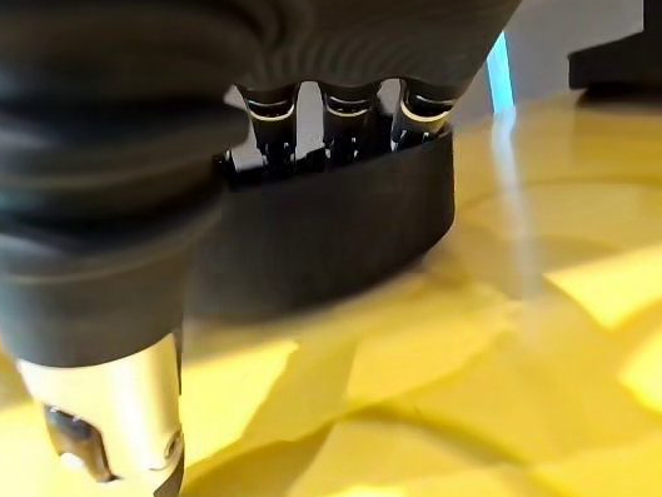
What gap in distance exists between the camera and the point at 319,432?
0.11 m

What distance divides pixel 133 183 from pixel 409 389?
0.09m

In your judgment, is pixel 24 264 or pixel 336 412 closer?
pixel 24 264

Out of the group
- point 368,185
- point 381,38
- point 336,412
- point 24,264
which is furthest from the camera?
point 368,185

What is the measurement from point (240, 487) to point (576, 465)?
8.0cm

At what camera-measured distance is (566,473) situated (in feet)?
0.27

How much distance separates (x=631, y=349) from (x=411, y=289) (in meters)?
0.07

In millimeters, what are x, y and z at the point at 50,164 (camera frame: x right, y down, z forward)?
(-34, -10, 49)

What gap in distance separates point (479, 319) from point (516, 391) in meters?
0.03

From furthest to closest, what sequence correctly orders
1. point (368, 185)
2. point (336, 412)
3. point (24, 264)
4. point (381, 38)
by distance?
1. point (368, 185)
2. point (336, 412)
3. point (381, 38)
4. point (24, 264)

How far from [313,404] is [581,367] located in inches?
3.10

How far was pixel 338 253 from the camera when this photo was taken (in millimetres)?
154

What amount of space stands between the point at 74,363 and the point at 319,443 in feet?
0.21

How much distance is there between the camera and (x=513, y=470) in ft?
0.29

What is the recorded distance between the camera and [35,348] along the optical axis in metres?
0.06

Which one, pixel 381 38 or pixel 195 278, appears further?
pixel 195 278

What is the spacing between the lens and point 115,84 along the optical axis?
0.05m

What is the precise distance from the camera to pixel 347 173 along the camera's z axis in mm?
151

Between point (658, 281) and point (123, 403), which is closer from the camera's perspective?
point (123, 403)

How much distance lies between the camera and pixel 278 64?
0.08 meters

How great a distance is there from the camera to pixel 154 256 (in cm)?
6.1

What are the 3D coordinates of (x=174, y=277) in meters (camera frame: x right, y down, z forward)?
(-0.027, 0.005, 0.068)

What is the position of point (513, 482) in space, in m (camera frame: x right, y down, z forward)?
(0.040, 0.052, 0.086)
